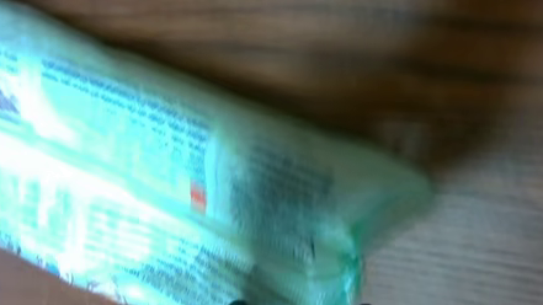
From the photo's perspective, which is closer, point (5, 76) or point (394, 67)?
point (394, 67)

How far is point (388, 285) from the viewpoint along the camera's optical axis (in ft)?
0.37

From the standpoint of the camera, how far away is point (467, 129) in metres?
0.08

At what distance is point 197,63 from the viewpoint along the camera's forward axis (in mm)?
99

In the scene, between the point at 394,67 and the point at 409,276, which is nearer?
the point at 394,67

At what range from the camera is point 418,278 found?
10.7 centimetres

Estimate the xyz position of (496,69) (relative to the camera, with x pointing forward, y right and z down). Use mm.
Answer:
(75, 44, -16)

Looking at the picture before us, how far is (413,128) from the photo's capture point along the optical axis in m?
0.09

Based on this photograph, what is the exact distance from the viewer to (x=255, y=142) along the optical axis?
0.318 feet

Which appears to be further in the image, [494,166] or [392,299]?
[392,299]

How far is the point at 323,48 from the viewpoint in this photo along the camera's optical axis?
8.6 cm

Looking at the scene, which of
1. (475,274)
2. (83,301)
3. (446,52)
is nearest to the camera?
(446,52)

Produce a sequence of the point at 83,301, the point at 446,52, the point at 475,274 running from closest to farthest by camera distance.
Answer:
the point at 446,52 < the point at 475,274 < the point at 83,301

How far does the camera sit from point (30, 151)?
11.8 centimetres

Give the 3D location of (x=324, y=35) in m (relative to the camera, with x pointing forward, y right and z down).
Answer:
(0.084, 0.011, -0.024)

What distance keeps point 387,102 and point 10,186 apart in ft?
0.37

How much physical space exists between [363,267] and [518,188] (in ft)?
0.15

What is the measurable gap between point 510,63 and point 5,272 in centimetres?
22.0

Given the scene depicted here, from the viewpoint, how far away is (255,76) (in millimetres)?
95

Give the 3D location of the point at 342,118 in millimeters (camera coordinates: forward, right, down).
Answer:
(92, 17, -8)

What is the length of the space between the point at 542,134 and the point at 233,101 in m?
0.07

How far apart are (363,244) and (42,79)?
93mm
